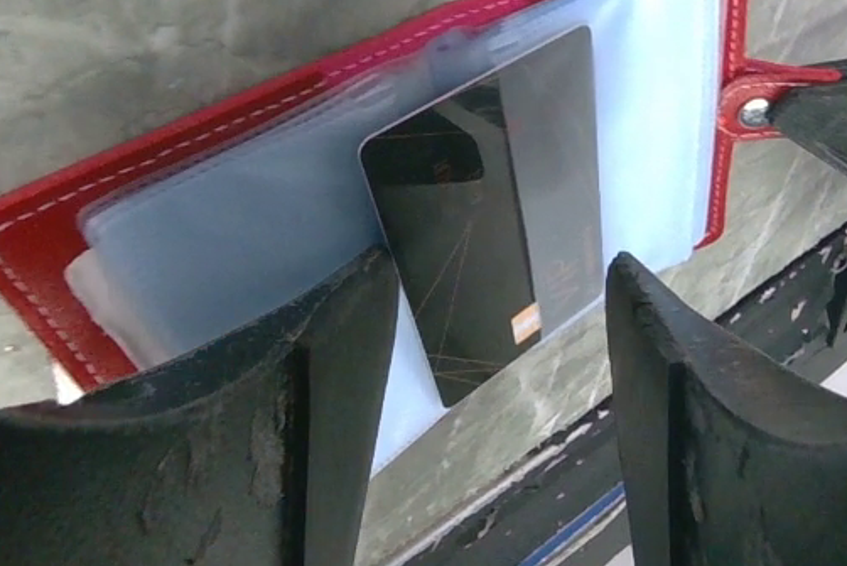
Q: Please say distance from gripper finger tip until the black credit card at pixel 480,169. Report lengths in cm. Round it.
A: 2 cm.
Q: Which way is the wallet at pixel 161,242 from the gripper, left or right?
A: Left.
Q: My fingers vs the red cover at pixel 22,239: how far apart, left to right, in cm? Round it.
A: Left: 7 cm.
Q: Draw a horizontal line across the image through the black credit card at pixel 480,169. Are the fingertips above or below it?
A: Below.
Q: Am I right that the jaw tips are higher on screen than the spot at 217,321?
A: Yes.
